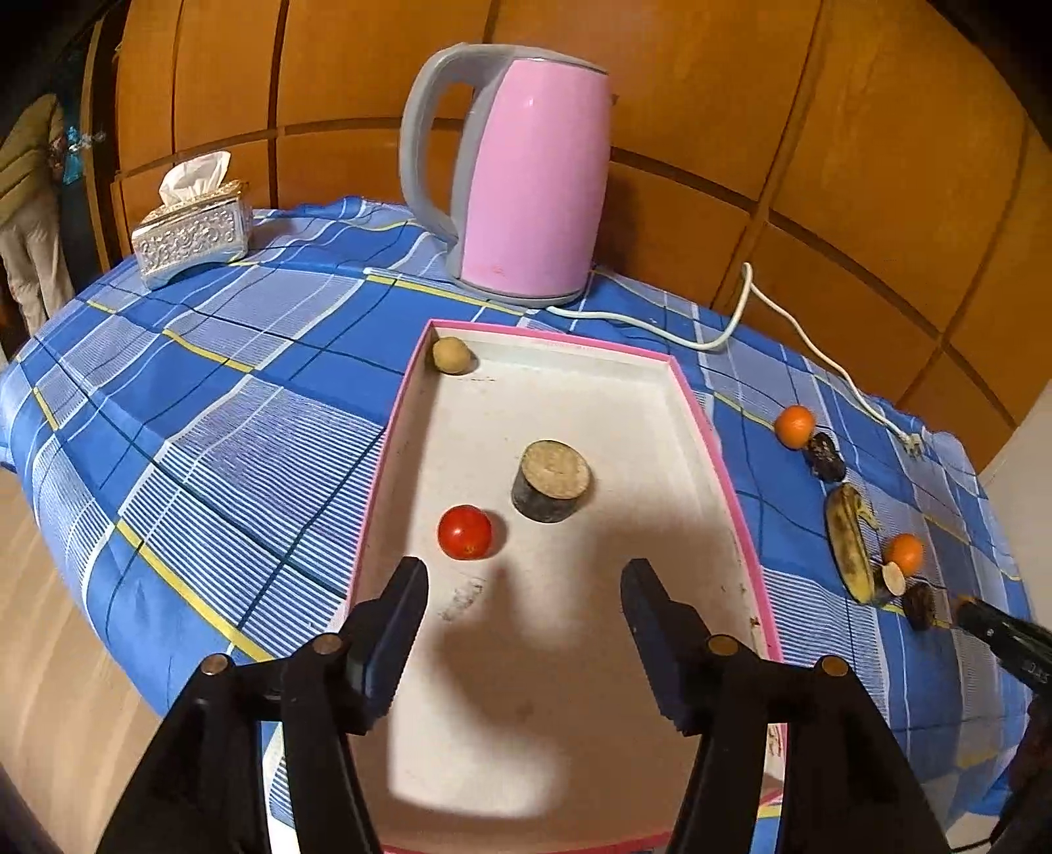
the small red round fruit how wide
25 millimetres

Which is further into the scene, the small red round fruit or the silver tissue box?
The silver tissue box

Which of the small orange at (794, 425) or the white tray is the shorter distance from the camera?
The white tray

